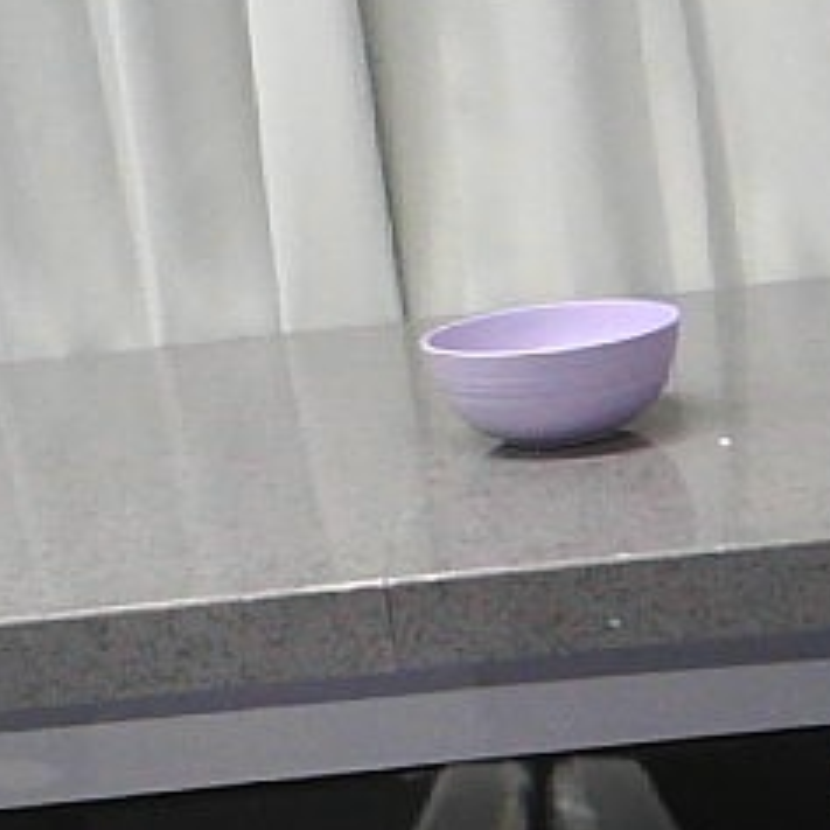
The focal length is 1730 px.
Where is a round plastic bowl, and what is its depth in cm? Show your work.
Location: (558, 372)
Endpoints: (439, 386), (669, 363)
Size in the image = √((669 - 439)² + (386 - 363)²) = 231 px
Physical size ≈ 11.5 cm
Distance = focal length × physical size / size in the image = 1730 × 11.5 / 231 = 86.1 cm
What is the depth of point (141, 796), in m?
0.746
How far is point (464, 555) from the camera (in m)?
0.724
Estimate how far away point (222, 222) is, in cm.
132.4
